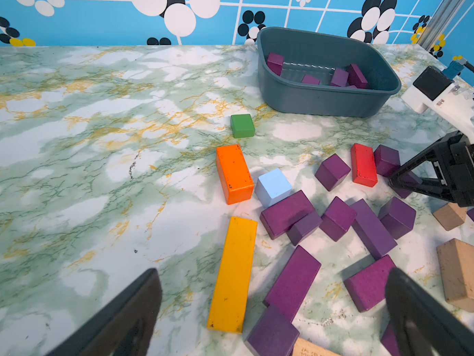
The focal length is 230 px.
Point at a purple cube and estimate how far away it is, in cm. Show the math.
Location: (286, 295)
Edges: (280, 274), (307, 291)
Size in the image = √((307 - 280)² + (291 - 274)²) = 32 px
Actual size ≈ 2.9 cm
Depth = focal length · actual size / size in the image = 230 · 2.9 / 32 = 20.8 cm
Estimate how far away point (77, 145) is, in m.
0.27
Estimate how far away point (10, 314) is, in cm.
17.7
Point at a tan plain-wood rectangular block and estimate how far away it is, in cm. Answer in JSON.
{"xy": [466, 287], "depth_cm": 23.4}
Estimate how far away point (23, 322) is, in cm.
17.6
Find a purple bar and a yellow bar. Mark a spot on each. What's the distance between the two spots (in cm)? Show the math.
Purple bar: at (283, 214), depth ≈ 25.9 cm
Yellow bar: at (231, 291), depth ≈ 20.2 cm
Difference in the image plane ≈ 7.0 cm
Depth difference = 25.9 - 20.2 = 5.7 cm
Distance = √(difference in the image plane² + depth difference²) = √(7.0² + 5.7²) = 9.0 cm
